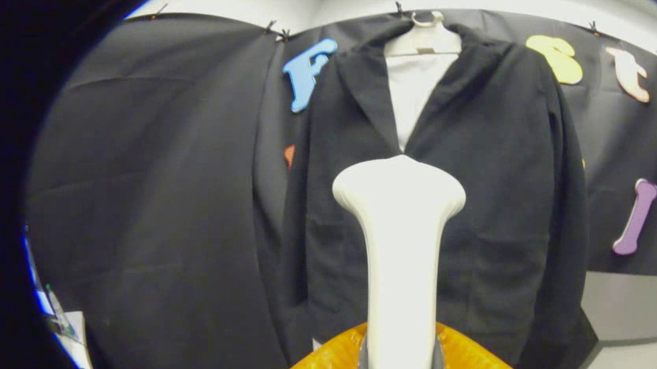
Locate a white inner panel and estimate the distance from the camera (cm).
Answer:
[413,93], 35.3 cm

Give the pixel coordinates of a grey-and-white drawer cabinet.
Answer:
[649, 337]

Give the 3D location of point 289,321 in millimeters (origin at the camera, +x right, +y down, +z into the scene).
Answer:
(-235, 720, 1041)

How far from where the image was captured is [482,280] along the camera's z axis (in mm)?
239

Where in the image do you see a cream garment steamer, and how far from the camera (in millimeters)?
[397,267], 118 millimeters

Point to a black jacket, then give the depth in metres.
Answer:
(499, 196), 0.258 metres

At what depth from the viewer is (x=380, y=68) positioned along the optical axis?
38.3 cm

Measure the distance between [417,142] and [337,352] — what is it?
0.31m

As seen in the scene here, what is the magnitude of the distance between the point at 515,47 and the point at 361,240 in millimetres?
462

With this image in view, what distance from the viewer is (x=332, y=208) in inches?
14.76

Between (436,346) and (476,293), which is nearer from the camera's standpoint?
(436,346)

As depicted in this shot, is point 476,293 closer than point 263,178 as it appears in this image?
Yes

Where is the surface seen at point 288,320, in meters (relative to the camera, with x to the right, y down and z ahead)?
(-0.237, 0.713, 1.040)

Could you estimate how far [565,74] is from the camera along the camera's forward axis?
48.4 centimetres

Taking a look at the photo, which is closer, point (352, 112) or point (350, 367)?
point (350, 367)

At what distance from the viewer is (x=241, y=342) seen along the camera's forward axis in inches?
34.21

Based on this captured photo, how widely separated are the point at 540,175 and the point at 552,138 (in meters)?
0.08

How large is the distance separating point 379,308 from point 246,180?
36.58 inches

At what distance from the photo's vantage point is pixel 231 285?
89.0 centimetres

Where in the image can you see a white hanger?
(424, 35)

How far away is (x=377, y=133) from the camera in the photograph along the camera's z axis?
0.35 meters

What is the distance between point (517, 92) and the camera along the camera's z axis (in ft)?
0.89
